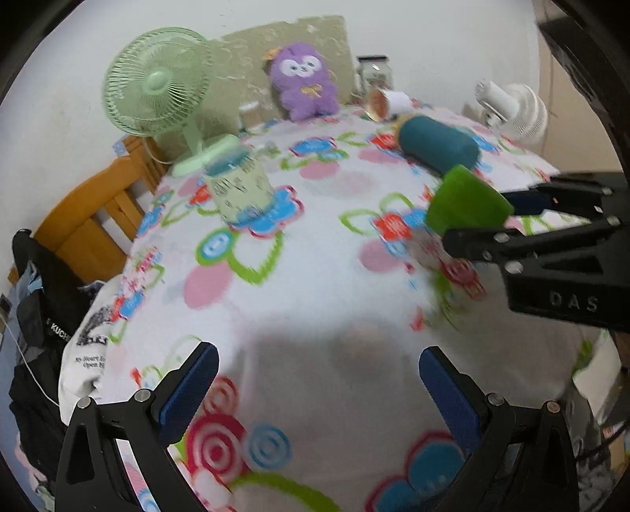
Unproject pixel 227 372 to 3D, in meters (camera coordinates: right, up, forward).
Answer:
(-0.063, -0.068, 0.151)

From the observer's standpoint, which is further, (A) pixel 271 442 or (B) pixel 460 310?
(B) pixel 460 310

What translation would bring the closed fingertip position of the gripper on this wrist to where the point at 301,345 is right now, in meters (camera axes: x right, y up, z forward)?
(-0.010, -0.012, 0.024)

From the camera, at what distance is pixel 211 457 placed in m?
0.112

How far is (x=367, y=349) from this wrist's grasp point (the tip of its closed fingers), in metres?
0.037

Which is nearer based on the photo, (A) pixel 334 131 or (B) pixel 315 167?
(B) pixel 315 167

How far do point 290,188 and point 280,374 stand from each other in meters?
0.218

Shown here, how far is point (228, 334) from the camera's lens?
0.170 metres

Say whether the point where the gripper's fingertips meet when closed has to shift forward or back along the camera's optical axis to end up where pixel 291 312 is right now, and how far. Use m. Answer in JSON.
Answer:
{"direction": "forward", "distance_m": 0.042}

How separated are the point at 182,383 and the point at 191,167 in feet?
1.580

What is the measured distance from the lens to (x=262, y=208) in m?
0.247

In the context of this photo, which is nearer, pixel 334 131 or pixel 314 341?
pixel 314 341

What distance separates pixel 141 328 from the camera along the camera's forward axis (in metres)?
0.190

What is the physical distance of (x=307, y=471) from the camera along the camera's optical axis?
103 millimetres

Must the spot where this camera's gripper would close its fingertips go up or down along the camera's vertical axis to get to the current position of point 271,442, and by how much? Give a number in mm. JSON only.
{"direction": "down", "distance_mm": 64}

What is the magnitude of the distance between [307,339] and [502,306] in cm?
14.4

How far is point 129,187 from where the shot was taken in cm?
49.2

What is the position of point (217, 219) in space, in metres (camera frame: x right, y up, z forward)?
(-0.122, 0.067, 0.273)

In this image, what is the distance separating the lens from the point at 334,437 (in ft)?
0.373

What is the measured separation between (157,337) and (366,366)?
0.180 meters

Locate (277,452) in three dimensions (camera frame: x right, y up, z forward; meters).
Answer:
(-0.023, -0.104, 0.112)

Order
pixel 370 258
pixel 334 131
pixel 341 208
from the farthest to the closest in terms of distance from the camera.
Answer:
pixel 334 131
pixel 341 208
pixel 370 258

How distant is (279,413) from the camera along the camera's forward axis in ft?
0.420

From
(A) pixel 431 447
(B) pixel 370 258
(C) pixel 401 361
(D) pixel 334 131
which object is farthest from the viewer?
(D) pixel 334 131

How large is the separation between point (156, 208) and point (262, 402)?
1.294 feet

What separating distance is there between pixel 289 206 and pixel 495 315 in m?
0.223

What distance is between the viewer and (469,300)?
0.148 meters
